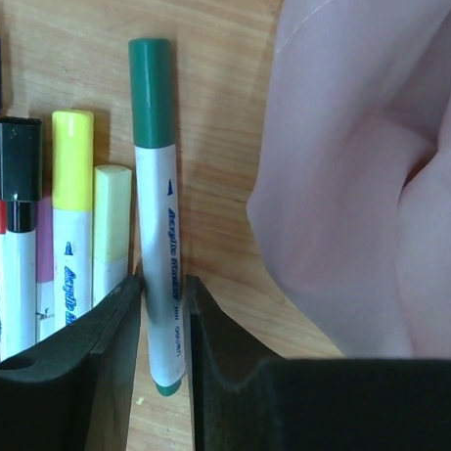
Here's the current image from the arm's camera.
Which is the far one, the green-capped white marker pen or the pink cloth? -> the green-capped white marker pen
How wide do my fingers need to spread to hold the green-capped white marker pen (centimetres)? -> about 1.3 cm
